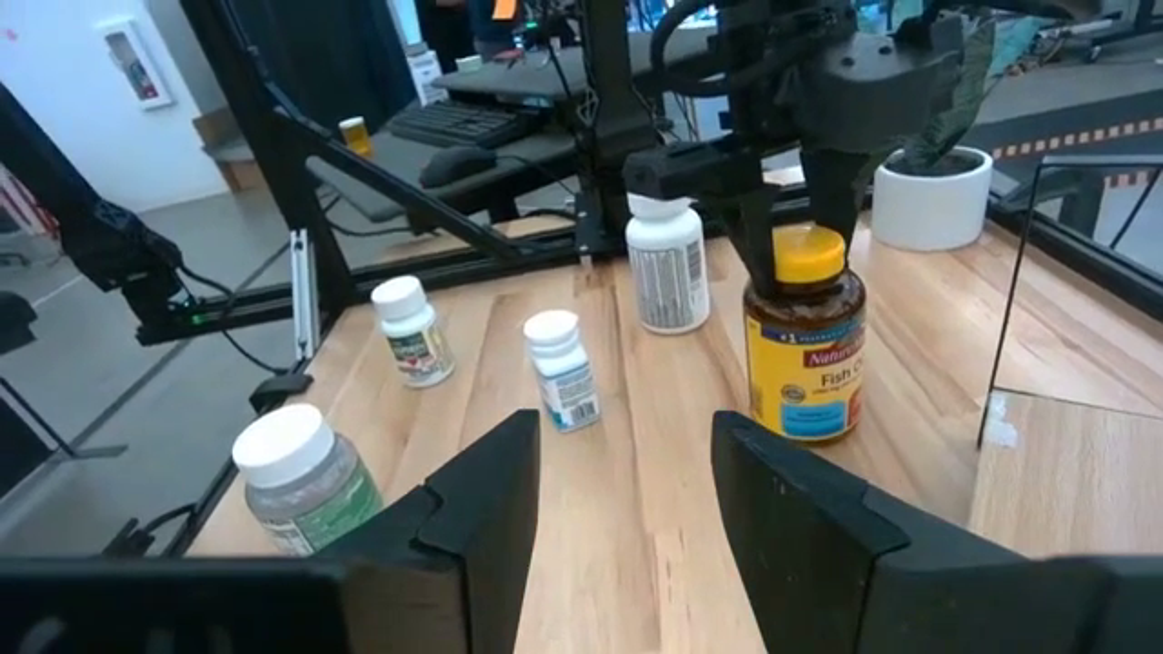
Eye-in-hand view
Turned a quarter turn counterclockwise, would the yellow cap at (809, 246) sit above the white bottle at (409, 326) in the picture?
yes
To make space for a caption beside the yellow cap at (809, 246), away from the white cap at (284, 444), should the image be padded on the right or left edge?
right
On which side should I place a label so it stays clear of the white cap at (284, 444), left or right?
right
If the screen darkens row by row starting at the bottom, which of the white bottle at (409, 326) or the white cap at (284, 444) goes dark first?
the white cap
